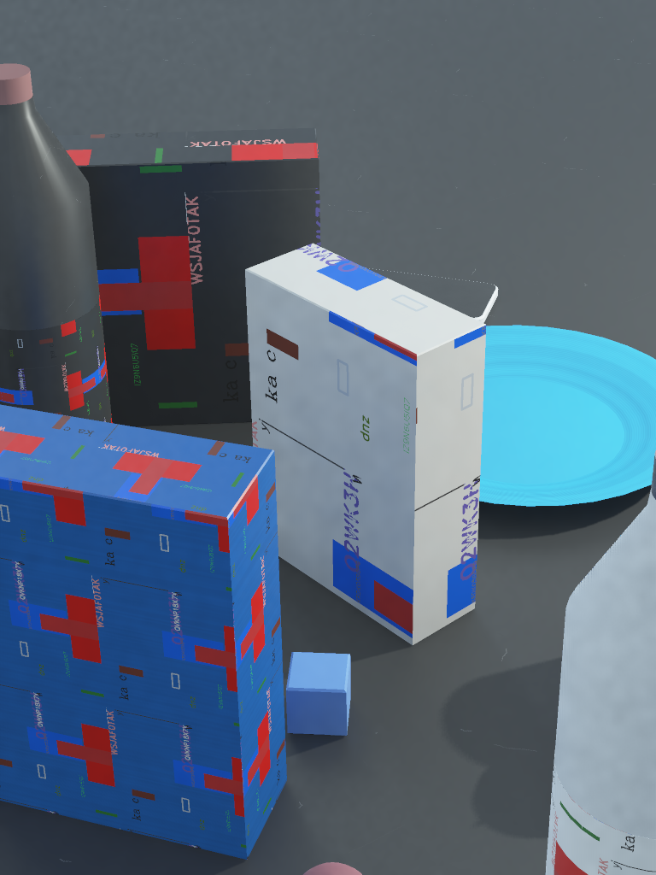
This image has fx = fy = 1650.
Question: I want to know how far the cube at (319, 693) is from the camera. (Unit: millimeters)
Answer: 937 mm from the camera.

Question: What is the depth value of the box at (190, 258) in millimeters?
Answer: Close to 1181 mm.

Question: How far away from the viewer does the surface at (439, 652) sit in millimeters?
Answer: It's about 1017 mm away.

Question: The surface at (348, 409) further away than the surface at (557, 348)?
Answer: No.

